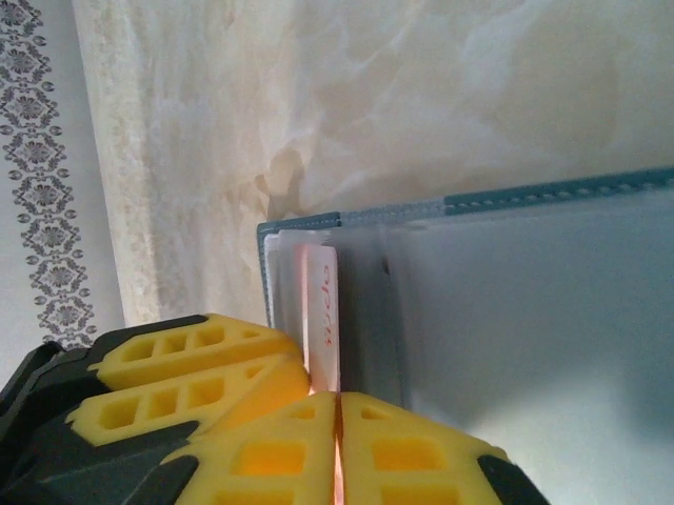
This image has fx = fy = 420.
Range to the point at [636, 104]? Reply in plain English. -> Roughly 6.3 centimetres.
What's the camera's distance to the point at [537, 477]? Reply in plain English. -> Roughly 8.5 centimetres from the viewpoint.
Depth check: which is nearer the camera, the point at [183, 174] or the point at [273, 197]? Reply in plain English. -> The point at [273, 197] is nearer.
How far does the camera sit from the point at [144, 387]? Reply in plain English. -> Looks like 12.0 centimetres.
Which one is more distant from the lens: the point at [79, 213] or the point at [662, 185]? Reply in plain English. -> The point at [79, 213].
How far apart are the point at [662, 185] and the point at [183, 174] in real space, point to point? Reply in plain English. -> Roughly 24.7 centimetres.
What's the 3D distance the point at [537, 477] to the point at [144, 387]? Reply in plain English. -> Looks like 10.4 centimetres.
